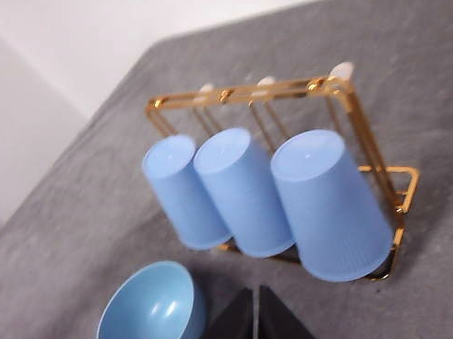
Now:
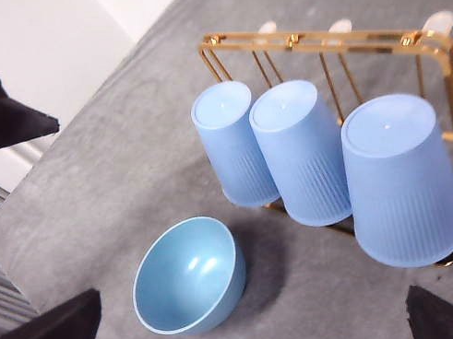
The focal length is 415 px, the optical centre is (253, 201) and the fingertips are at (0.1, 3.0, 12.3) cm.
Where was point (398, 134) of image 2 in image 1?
[317, 160]
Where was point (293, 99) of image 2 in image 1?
[230, 143]
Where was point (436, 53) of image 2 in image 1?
[337, 93]
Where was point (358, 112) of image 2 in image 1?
[284, 147]
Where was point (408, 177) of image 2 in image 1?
[329, 195]
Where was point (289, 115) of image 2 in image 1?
[227, 156]
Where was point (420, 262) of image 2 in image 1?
[356, 274]
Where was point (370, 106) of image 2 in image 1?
[293, 141]
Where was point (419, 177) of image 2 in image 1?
[339, 195]
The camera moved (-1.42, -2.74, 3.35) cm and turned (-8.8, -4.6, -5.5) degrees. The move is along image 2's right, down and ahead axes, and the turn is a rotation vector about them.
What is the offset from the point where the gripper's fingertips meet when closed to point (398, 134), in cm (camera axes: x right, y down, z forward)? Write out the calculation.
Match in image 1: (317, 160)
Lens distortion: small
With the camera's turn undone = (317, 160) rotated by (8.8, 4.6, 5.5) degrees = (361, 101)
Parallax in x = 361 - 398 = -37 px
Pixels from centre = 361 - 253 = 108 px
Depth = (focal length * move right - pixels from centre * move ahead) / parallax = (415 * (-1.42) - 108 * 3.35) / (-37) = (-589.3 - 361.8) / (-37) = -951.1 / (-37) = 25.7 cm
Right of the camera = (x - centre x) * depth / focal length = (398 - 253) * 25.7 / 415 = 9.0 cm
Down from the camera = (y - centre y) * depth / focal length = (134 - 201) * 25.7 / 415 = -4.1 cm
Offset = (right, down, depth) - fingertips = (9.0, -4.1, 25.7) - (0.1, 3.0, 12.3) = (8.9, -7.1, 13.4) cm
Between the fingers? no
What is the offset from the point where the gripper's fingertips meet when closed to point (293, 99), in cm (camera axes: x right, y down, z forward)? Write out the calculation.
Match in image 1: (230, 143)
Lens distortion: small
With the camera's turn undone = (230, 143) rotated by (8.8, 4.6, 5.5) degrees = (272, 76)
Parallax in y = 76 - 99 = -23 px
Pixels from centre = 76 - 201 = -125 px
Depth = (focal length * move down - pixels from centre * move ahead) / parallax = (415 * (-2.74) - (-125) * 3.35) / (-23) = (-1137.1 - (-418.75)) / (-23) = -718.35 / (-23) = 31.2 cm
Right of the camera = (x - centre x) * depth / focal length = (293 - 253) * 31.2 / 415 = 3.0 cm
Down from the camera = (y - centre y) * depth / focal length = (99 - 201) * 31.2 / 415 = -7.7 cm
Offset = (right, down, depth) - fingertips = (3.0, -7.7, 31.2) - (0.1, 3.0, 12.3) = (2.9, -10.7, 18.9) cm
Between the fingers? no
